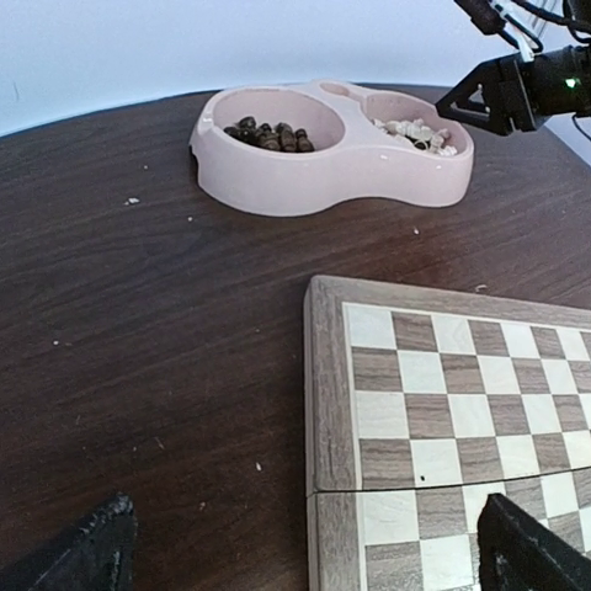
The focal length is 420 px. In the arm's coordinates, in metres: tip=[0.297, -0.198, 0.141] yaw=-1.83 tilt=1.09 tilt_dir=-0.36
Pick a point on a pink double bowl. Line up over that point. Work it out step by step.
Pink double bowl: pixel (357, 163)
Spot straight below the gripper: (262, 554)
Gap right in the picture ≈ 0.061 m
Gap up in the picture ≈ 0.302 m
Picture right, in the arm's axes = (cos(yaw), sin(yaw)) = (cos(-1.83), sin(-1.83)) = (-0.256, -0.967)
Picture up, in the arm's axes = (-sin(yaw), cos(yaw)) = (0.967, -0.256)
Move = gap right × picture right + gap up × picture up = 0.061 × (-0.256, -0.967) + 0.302 × (0.967, -0.256) = (0.276, -0.136) m
New position = tip + move = (0.297, -0.198) + (0.276, -0.136) = (0.573, -0.334) m
Distance to move = √(0.276² + (-0.136)²) = 0.308 m
Lined up already (within 0.02 m)? 0.308 ≥ 0.02, so no
